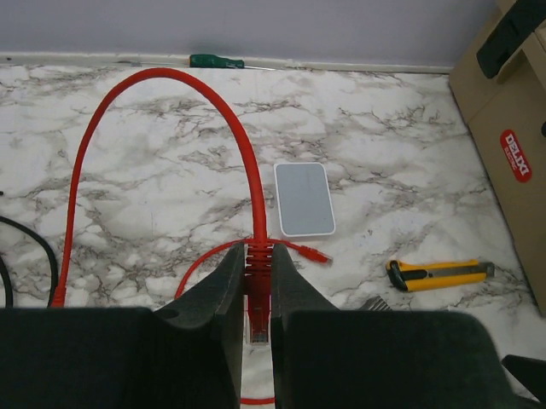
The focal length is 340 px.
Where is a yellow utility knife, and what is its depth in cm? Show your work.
Position in the image: (408, 277)
Edge pixels: (440, 262), (440, 287)
Apparent size = 287 − 262 = 25 px
True size ≈ 3.1 cm
Distance = focal length × true size ÷ apparent size = 340 × 3.1 ÷ 25 = 42.2 cm
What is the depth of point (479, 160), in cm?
51.8
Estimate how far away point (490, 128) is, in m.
0.479
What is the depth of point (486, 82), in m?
0.474
